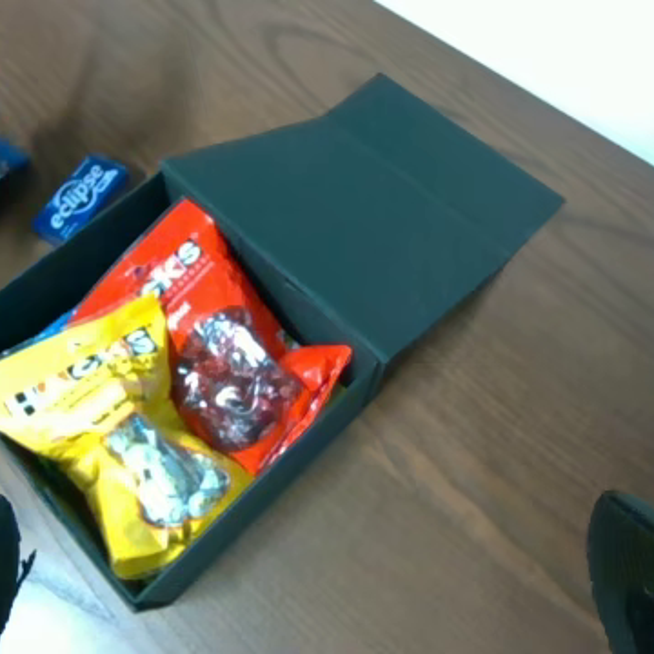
Compute the depth of the yellow packet at pixel <71, 393> in camera coordinates. Answer: 31.6 centimetres
Looking at the image, how far left or right of the fingertips is the yellow packet at pixel <71, 393>? Answer: left 12.1 centimetres
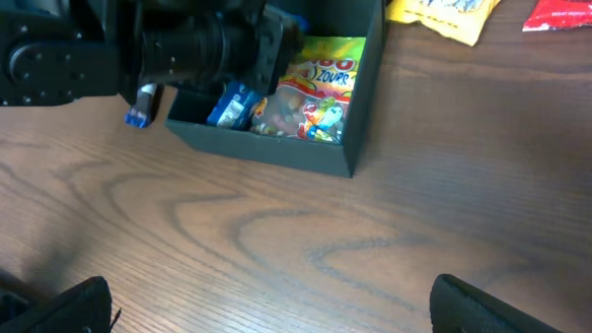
Compute the depth of the blue packet at pixel <233, 110> in camera coordinates. Answer: 39.5 centimetres
Looking at the image, how far left or right of the fingertips is the red packet at pixel <548, 16>? Answer: right 28.0 centimetres
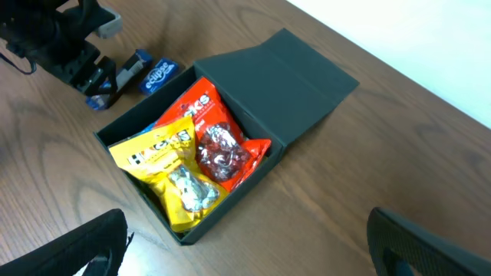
Compute the depth of the yellow packet at pixel <154, 156> in camera coordinates. Answer: 32.3 centimetres
Looking at the image, how far left or right of the fingertips is the yellow packet at pixel <154, 156>? Answer: left 11.6 centimetres
